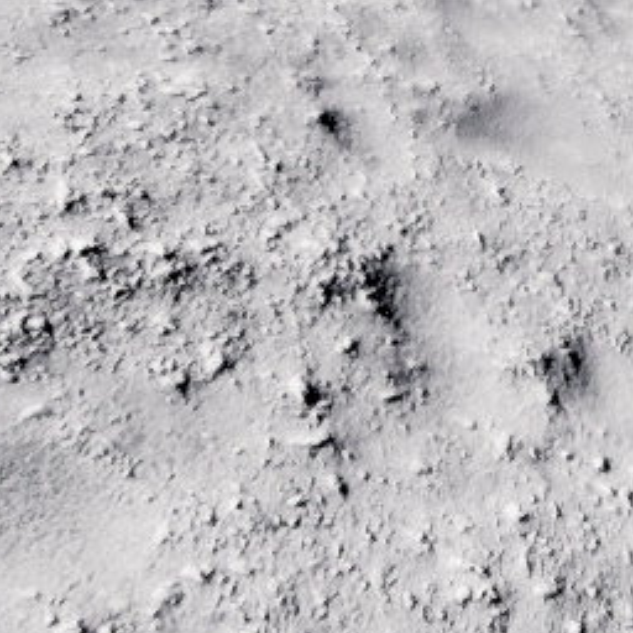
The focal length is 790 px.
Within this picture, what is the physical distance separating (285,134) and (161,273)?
4.74ft

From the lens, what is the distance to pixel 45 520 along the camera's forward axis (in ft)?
8.83

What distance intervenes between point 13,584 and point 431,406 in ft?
5.90

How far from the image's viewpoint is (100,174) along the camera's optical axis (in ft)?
13.1

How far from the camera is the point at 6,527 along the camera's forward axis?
104 inches

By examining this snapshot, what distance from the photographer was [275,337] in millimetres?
3578

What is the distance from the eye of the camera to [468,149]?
5351mm

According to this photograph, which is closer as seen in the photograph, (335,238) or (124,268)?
(124,268)

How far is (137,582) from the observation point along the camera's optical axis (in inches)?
103

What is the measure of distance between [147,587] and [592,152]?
4.81m

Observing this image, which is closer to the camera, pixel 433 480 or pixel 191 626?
pixel 191 626

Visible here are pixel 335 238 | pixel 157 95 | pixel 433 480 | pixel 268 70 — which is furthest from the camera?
pixel 268 70

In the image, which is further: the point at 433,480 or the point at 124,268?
the point at 124,268

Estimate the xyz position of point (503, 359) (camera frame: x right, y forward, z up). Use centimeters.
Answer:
(96, 394, -23)

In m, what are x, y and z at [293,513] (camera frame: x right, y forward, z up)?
(-0.08, 2.95, -0.74)

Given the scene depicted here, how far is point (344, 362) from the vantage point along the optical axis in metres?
3.59

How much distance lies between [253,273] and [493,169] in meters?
2.19

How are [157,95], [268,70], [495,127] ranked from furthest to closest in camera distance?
[495,127], [268,70], [157,95]

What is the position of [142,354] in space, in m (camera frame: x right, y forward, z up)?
(-0.64, 3.30, -0.18)

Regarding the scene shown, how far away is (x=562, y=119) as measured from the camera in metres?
6.22

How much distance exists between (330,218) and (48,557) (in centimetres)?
231

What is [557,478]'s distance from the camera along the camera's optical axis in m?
3.46

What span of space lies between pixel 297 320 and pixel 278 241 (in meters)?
0.52
